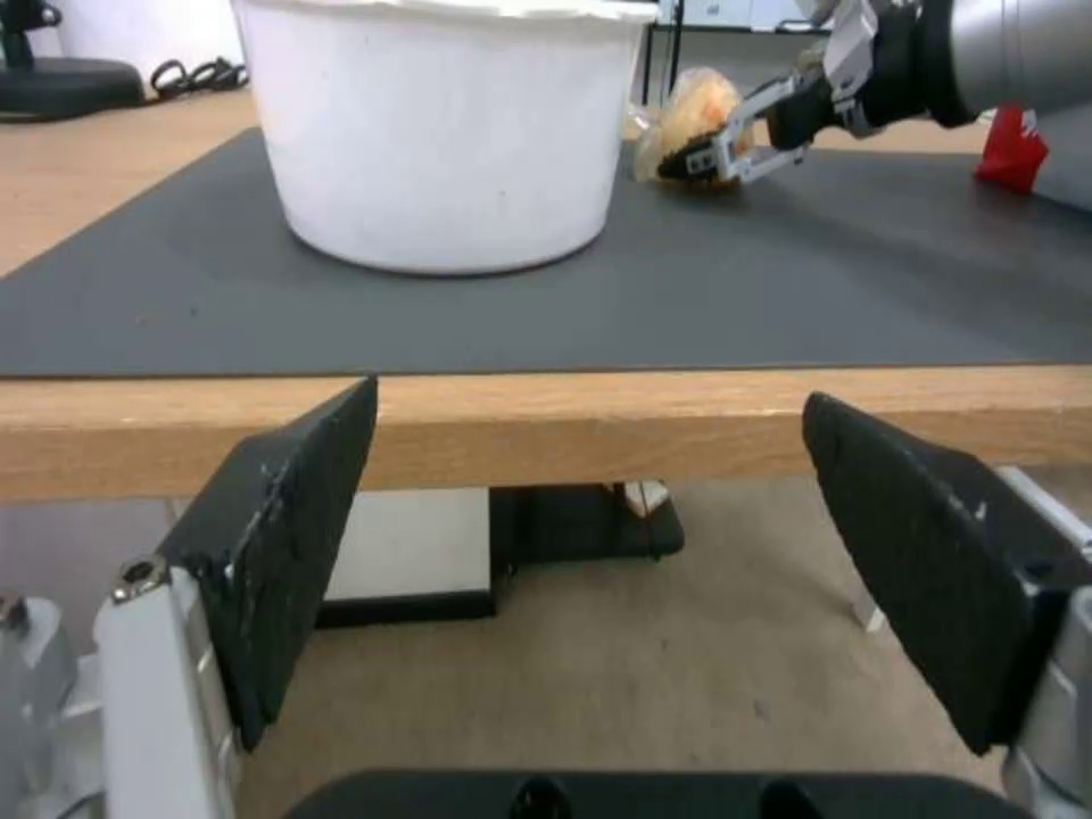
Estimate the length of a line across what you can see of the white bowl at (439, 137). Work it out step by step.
True size ~ 18.1 cm
Opposite edges: (265, 137), (620, 137)
Size in pixels = 620 - 265 = 355 px
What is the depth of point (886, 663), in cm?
115.5
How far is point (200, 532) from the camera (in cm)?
7.9
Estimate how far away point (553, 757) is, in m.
0.98
